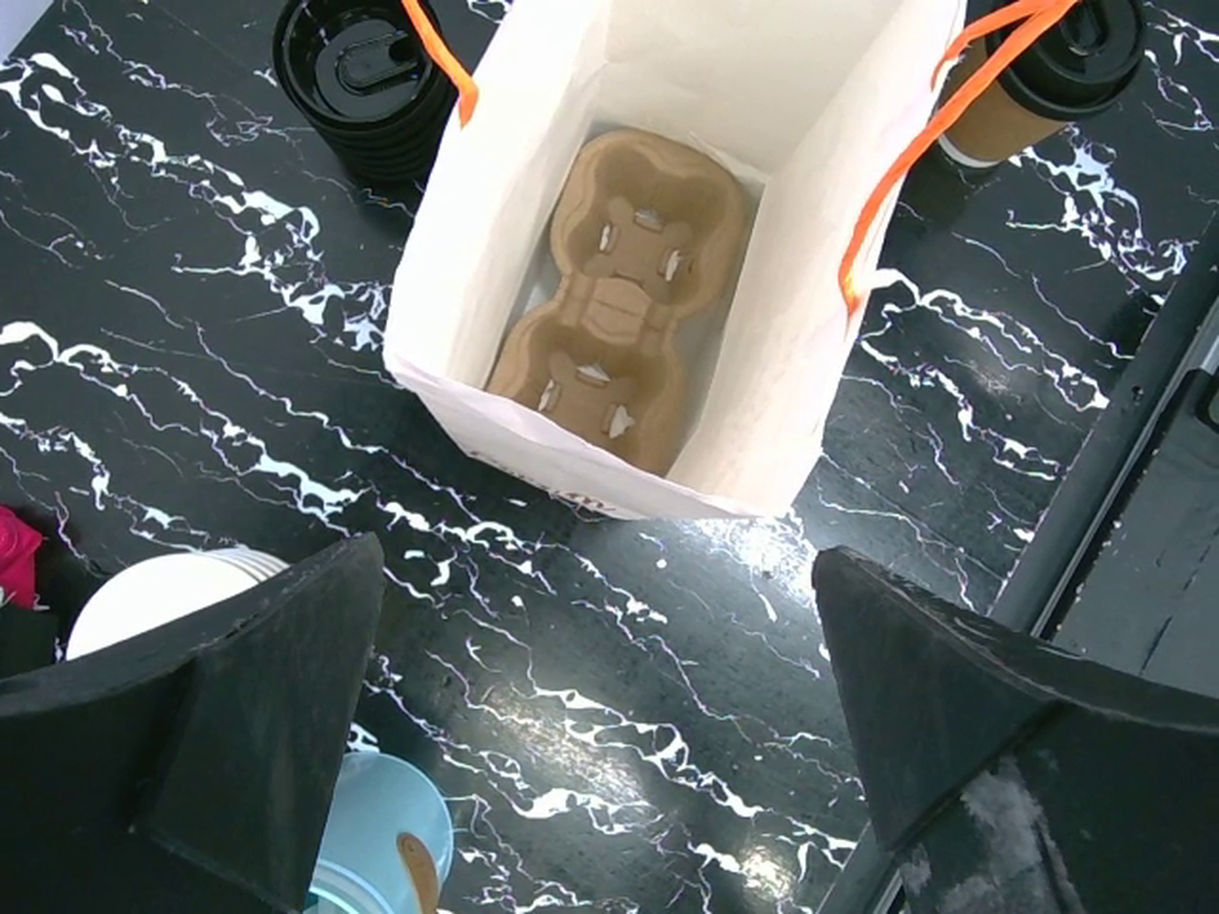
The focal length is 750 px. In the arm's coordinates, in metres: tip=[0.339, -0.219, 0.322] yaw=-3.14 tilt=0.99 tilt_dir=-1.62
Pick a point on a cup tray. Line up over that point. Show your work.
Cup tray: pixel (610, 286)
Where the gripper would land: (567, 557)
Error right in the picture ≈ 0.020 m
Error up in the picture ≈ 0.155 m
Picture right, in the arm's axes = (cos(yaw), sin(yaw)) = (cos(-3.14), sin(-3.14)) = (-1.000, -0.002)
Picture up, in the arm's axes = (-sin(yaw), cos(yaw)) = (0.002, -1.000)
Move = error right × picture right + error up × picture up = 0.020 × (-1.000, -0.002) + 0.155 × (0.002, -1.000) = (-0.020, -0.155) m
New position = tip + move = (0.339, -0.219) + (-0.020, -0.155) = (0.319, -0.374) m
Distance to move = √((-0.020)² + (-0.155)²) = 0.156 m
Already lined up (within 0.02 m)? 0.156 ≥ 0.02, so no
